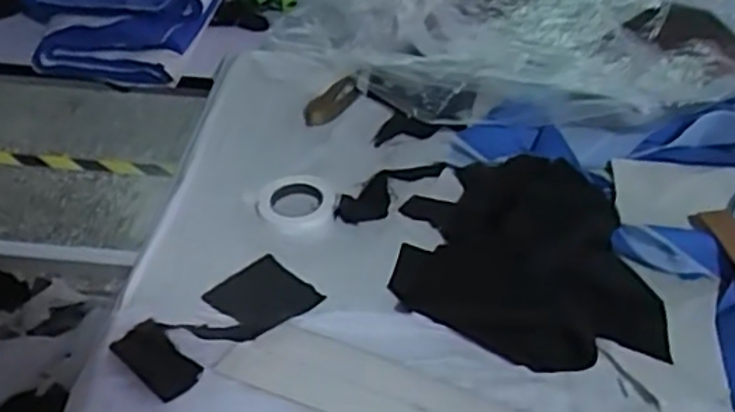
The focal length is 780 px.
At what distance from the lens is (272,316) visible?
0.50 metres

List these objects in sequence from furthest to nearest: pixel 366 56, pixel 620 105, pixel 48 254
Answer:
pixel 48 254, pixel 366 56, pixel 620 105

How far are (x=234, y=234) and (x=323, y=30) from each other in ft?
1.07

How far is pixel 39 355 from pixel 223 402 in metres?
0.57

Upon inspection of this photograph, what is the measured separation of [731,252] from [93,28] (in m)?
0.68

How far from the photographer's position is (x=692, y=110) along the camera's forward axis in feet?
2.02

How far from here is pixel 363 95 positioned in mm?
726

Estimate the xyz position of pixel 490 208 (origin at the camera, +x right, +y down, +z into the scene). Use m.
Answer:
(0.093, 0.002, 0.588)

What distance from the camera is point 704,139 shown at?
0.62 metres

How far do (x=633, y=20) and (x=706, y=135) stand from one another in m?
0.27

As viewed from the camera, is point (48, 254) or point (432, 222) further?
point (48, 254)

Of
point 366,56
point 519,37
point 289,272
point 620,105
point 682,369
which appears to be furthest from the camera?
point 519,37

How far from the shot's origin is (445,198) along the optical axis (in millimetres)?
618

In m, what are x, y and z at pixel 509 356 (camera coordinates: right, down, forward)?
(0.089, 0.094, 0.487)

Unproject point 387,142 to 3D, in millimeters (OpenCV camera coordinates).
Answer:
(18, -55, 673)

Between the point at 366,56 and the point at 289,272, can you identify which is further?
the point at 366,56

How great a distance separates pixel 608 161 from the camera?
62.1cm

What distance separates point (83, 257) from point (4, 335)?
1.911 feet

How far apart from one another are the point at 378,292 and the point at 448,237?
0.08m

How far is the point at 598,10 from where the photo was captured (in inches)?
34.23

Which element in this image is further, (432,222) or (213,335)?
(432,222)

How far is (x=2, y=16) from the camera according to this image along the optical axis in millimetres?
908

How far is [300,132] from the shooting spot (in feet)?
2.23
